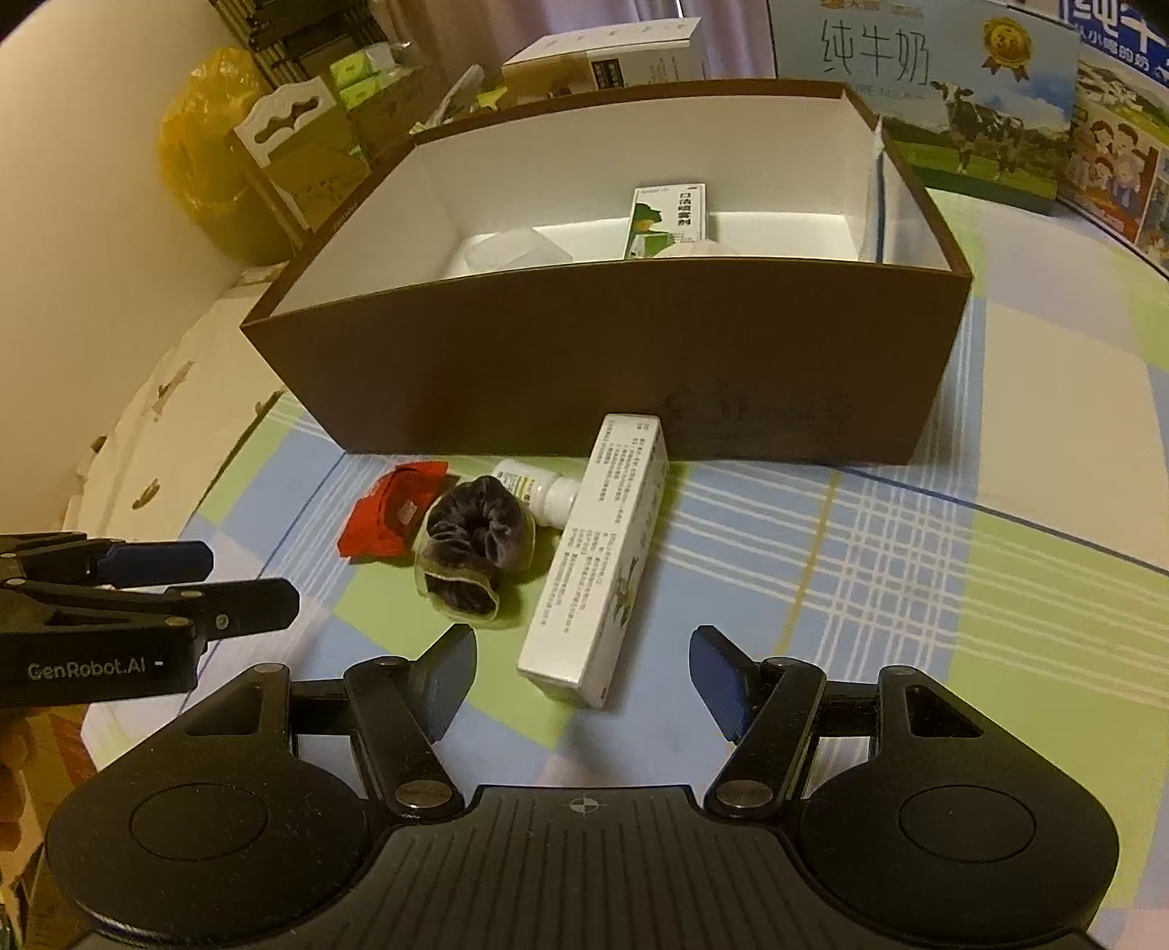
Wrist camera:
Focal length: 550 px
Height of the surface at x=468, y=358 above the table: 0.08 m
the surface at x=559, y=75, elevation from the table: 0.11 m
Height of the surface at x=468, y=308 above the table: 0.10 m
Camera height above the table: 0.23 m
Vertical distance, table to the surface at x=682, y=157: 0.06 m
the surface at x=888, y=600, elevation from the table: 0.00 m
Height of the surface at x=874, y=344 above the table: 0.08 m
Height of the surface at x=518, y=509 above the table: 0.03 m
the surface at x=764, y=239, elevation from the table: 0.00 m
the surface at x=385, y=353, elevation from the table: 0.08 m
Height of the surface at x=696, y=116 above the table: 0.09 m
